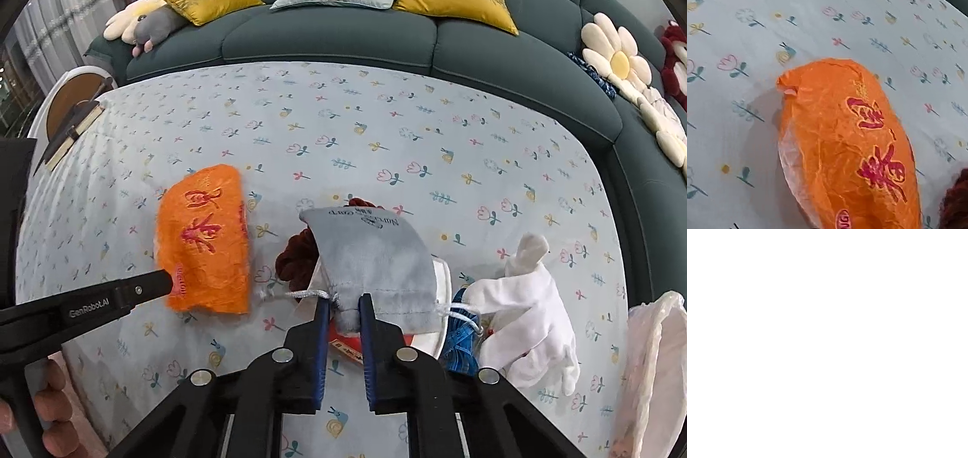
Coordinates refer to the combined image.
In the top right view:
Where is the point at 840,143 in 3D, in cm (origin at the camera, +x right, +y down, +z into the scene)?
(0.7, 1.5, 13.2)

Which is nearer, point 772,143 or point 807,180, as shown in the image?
point 807,180

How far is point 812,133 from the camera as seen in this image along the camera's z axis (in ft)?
0.433

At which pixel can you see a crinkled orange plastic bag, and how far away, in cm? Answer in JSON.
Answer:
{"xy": [854, 165], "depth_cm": 12.9}

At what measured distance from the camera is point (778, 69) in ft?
0.599

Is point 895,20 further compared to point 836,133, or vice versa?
point 895,20

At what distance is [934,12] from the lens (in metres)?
0.311

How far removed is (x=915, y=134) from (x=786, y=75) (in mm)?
110

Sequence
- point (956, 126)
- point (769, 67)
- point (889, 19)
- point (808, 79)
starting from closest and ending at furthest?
point (808, 79), point (769, 67), point (956, 126), point (889, 19)

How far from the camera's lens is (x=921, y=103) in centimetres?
21.6

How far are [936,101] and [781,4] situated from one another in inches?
6.49

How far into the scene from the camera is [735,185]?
0.447ft

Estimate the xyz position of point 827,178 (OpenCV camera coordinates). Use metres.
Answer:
(0.000, 0.032, 0.126)

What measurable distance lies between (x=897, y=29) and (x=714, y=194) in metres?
0.229

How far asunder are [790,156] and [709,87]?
3.07 inches

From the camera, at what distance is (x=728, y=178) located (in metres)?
0.136

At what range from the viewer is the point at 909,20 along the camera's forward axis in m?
0.276

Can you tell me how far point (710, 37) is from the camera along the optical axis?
0.582ft
